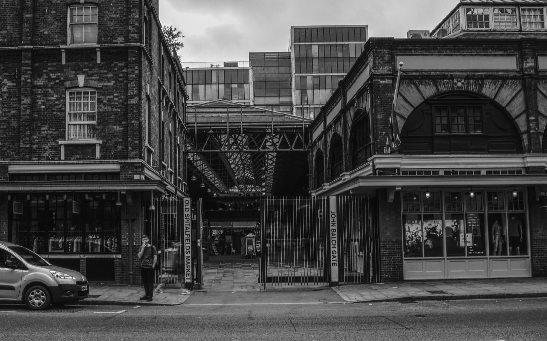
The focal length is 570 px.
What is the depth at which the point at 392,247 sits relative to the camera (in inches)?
746

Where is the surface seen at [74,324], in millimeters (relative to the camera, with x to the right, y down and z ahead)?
(-3857, 2976, 10995)

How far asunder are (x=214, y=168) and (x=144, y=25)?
83.5 ft

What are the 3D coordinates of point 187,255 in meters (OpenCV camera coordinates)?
(-2.80, 2.77, 18.55)

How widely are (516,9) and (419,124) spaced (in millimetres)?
11616

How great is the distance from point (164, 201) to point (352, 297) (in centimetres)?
732

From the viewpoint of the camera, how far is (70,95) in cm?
1967

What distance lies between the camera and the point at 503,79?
776 inches

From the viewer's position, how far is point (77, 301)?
15.1m

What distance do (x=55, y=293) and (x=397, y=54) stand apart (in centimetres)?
1304

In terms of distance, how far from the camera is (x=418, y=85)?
19.5 meters

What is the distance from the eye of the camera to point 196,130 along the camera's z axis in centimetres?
3559

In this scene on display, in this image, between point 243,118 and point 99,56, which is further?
point 243,118

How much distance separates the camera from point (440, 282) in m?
18.5

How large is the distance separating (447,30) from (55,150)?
19396 millimetres

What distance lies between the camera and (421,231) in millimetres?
19428

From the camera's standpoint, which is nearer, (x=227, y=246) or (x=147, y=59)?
(x=147, y=59)

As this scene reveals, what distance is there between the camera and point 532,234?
1965 centimetres

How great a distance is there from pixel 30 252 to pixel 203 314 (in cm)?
524

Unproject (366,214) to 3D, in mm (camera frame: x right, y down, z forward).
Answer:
(3214, 1532, 19880)
